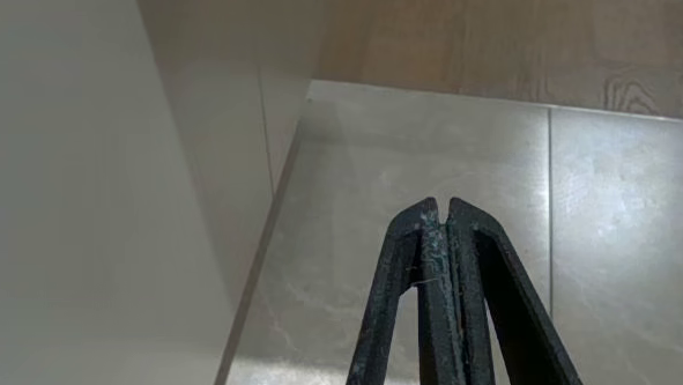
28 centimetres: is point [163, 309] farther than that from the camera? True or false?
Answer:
True
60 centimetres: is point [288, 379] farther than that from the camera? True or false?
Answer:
True
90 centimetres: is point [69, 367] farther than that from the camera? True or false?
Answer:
False
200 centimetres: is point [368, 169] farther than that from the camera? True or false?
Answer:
False
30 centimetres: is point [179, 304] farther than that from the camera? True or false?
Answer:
True
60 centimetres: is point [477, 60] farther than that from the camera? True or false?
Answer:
True
